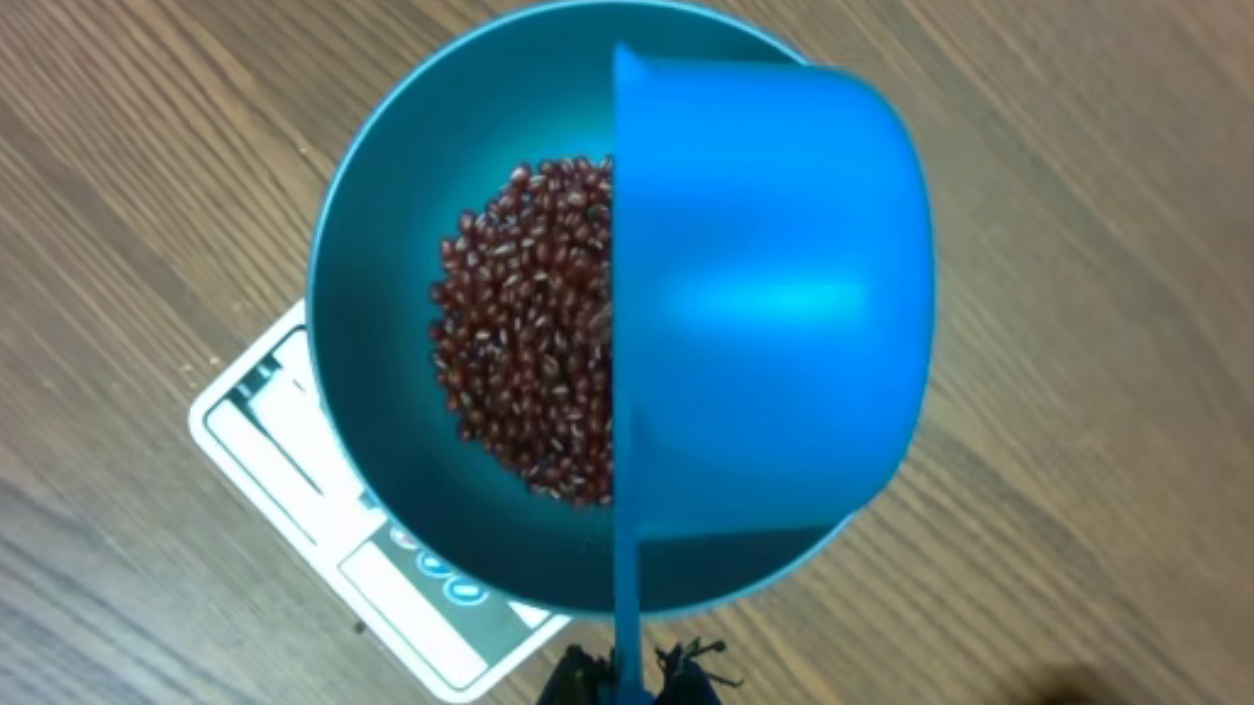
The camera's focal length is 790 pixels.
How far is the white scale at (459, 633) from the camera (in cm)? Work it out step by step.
True size ~ 15.2 cm
Edge pixels: (239, 359), (503, 675)
Size in the image = sqrt((503 - 239)**2 + (675 - 359)**2) = 412 px
Distance from the camera = focal length * true size / size in the image = 790 * 15.2 / 412 = 29.1 cm
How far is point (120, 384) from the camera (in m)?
0.300
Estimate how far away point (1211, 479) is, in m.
0.334
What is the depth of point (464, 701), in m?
0.301
